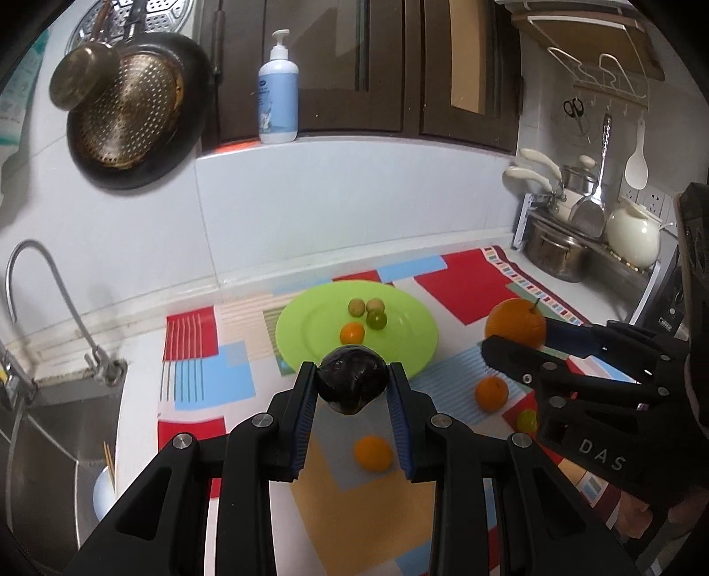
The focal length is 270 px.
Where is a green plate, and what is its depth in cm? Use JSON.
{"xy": [412, 341], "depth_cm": 35.8}
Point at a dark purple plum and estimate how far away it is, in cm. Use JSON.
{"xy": [352, 380], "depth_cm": 10.4}
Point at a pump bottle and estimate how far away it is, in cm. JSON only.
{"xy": [278, 89], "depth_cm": 28.5}
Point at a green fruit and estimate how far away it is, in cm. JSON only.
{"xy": [377, 319], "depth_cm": 37.6}
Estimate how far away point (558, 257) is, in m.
0.514
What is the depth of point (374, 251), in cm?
49.8
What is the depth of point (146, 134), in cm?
21.1
